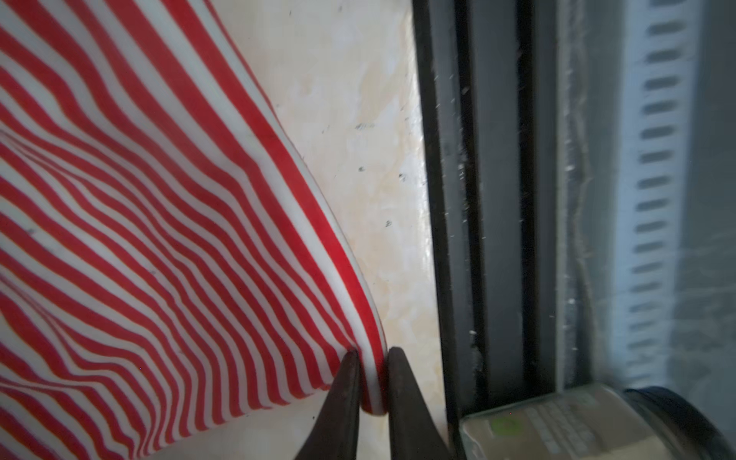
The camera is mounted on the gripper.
Camera distance of the point at 431,336? [inches] Answer in JSON. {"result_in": 5.5}
Depth to the point at 257,418, please. [inches] Answer in JSON. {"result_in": 5.5}
How far does the point at 312,339 sit from the point at 598,122? [inches] Answer in JSON. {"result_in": 6.3}
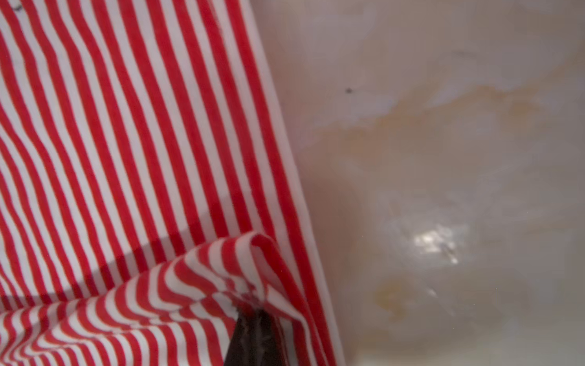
Camera distance of the point at 439,203? [inches] Answer in JSON. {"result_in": 3.3}
Depth to the point at 174,150, please. [inches] Answer in JSON. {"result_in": 3.4}
How far does the point at 528,122 sit from the point at 418,46? [inches] Answer in JSON. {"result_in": 1.3}
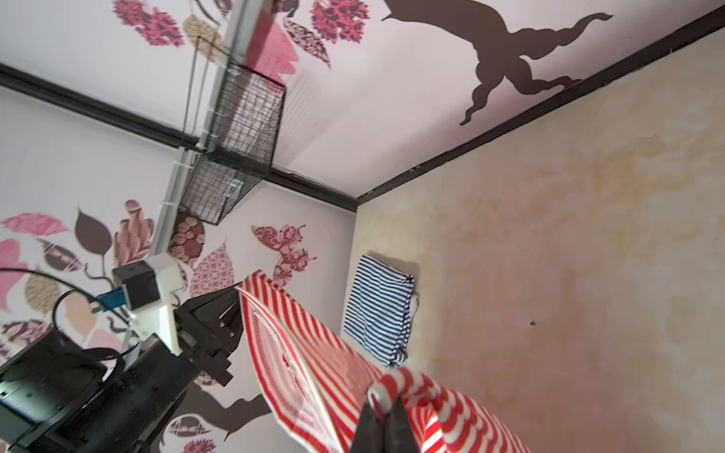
Camera distance of the point at 24,18? [inches] Answer in JSON. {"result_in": 20.5}
Depth to the point at 540,164, please. [inches] Answer in JSON. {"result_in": 17.8}
How far does the point at 659,238 sit from the point at 553,112? [inches] Answer in JSON. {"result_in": 9.0}
